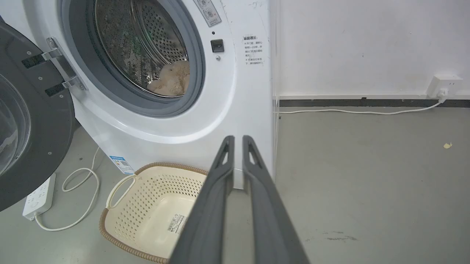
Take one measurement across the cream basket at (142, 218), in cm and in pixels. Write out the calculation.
Physical size ≈ 25.0 cm
Edge pixels: (128, 251), (167, 163)
Size in the image = √((167 − 128)² + (251 − 163)²) = 96 px
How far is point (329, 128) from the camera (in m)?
0.796
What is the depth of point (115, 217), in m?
0.495
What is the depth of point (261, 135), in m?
0.419
